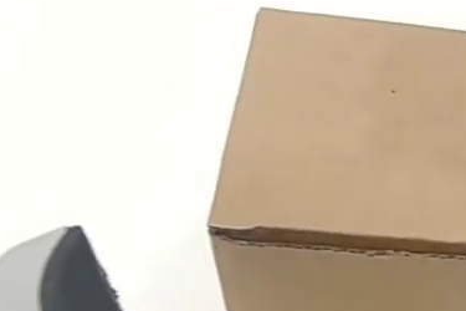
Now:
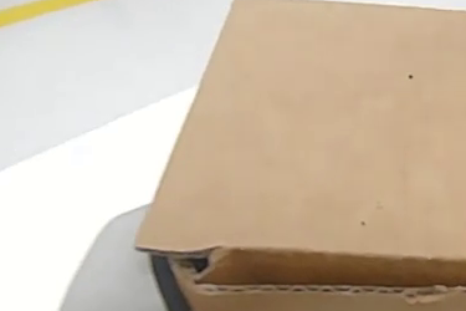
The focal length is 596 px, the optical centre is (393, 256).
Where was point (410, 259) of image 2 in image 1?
moved
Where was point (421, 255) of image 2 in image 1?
moved
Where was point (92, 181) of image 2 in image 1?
out of view
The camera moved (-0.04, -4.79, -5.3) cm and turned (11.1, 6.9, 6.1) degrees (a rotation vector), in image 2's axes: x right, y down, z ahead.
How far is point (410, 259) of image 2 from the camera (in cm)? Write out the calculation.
Same point in image 1: it moved, so can't triangulate
Depth ≈ 8.9 cm
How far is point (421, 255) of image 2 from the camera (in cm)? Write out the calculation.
Same point in image 1: it moved, so can't triangulate
Depth ≈ 8.9 cm
